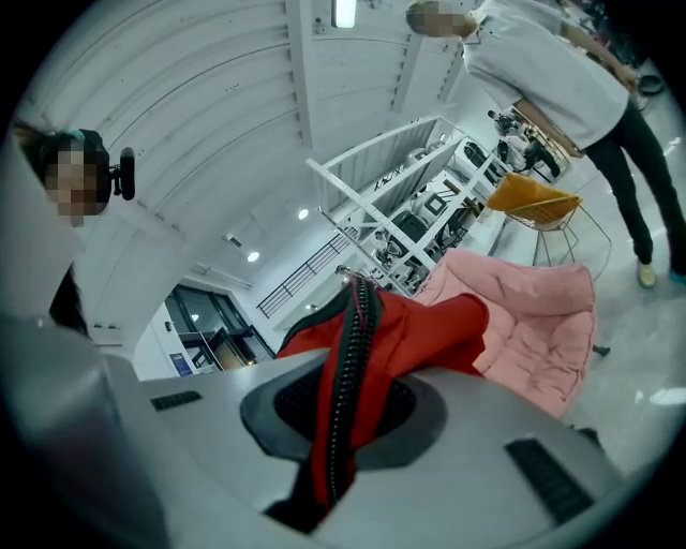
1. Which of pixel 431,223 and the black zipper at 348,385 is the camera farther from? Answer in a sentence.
Ranking pixel 431,223 and the black zipper at 348,385 by depth, the farther comes out as pixel 431,223.
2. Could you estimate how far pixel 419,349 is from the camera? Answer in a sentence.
The estimated depth of pixel 419,349 from the camera is 0.07 meters.
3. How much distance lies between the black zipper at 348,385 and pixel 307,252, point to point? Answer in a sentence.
The segment joining the black zipper at 348,385 and pixel 307,252 has a length of 6.88 meters.
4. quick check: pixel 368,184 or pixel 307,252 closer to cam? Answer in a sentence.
Of pixel 368,184 and pixel 307,252, the lower depth value goes to pixel 368,184.
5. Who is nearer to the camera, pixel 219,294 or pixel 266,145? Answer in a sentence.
When pixel 219,294 and pixel 266,145 are compared by distance to the camera, the closer is pixel 266,145.
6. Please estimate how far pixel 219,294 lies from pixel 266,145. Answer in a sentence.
The estimated distance from pixel 266,145 to pixel 219,294 is 5.99 meters.
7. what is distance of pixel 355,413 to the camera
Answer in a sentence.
Pixel 355,413 sits 0.07 meters from the camera.
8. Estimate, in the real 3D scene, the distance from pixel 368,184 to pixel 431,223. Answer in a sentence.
Measured in 3D, the distance from pixel 368,184 to pixel 431,223 is 0.89 meters.
